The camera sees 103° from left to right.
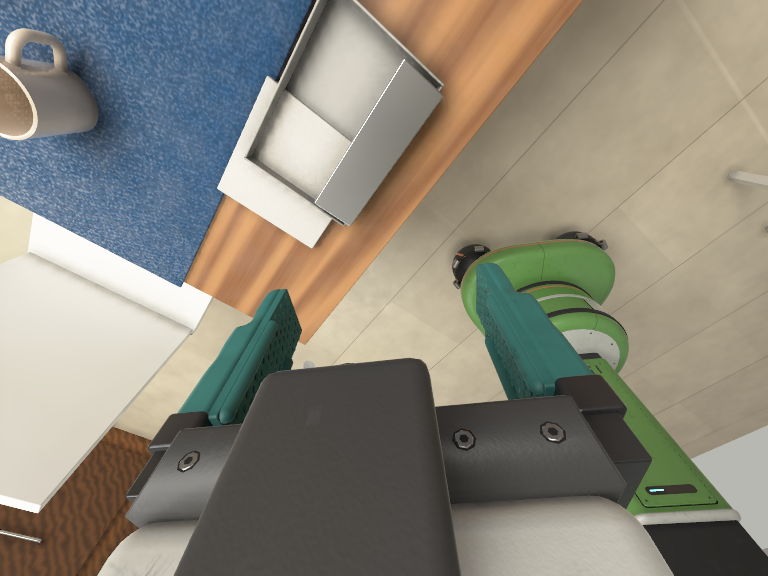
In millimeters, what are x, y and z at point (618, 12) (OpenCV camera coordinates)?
(698, -820, 904)

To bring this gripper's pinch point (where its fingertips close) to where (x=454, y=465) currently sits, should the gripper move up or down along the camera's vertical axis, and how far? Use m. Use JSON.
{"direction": "down", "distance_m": 0.028}

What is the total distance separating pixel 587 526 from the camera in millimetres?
47

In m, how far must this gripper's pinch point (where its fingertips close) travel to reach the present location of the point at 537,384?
0.088

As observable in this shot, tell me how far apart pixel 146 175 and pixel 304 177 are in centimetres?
23.1

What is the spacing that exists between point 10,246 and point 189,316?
115.6 cm

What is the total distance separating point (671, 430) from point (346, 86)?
270.2cm

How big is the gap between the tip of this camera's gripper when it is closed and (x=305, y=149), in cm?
34.1

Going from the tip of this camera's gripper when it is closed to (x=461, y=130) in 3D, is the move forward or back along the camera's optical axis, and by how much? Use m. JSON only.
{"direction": "forward", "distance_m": 0.255}

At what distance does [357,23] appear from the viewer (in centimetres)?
35.3

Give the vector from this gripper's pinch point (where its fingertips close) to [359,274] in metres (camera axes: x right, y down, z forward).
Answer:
(-0.042, -0.029, 0.371)

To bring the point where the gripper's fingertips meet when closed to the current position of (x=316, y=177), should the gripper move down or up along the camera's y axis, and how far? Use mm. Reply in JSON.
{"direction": "up", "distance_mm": 164}

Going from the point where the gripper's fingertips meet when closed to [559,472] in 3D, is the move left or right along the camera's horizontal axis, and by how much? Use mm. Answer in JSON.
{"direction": "right", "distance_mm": 32}

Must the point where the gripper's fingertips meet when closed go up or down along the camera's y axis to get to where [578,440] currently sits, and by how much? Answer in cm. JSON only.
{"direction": "down", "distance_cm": 2.4}

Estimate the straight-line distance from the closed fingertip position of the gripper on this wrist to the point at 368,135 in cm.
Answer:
29.0

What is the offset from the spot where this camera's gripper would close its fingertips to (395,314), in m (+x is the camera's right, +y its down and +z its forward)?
(0.057, 0.124, 1.328)

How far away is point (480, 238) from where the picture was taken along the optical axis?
1278 mm

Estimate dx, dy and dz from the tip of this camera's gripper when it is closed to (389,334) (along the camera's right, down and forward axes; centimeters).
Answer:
(2.8, 23.1, 139.4)

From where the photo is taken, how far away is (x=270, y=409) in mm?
50

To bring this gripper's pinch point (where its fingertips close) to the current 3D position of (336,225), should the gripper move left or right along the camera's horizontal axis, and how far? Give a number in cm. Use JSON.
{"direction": "left", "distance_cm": 7.5}
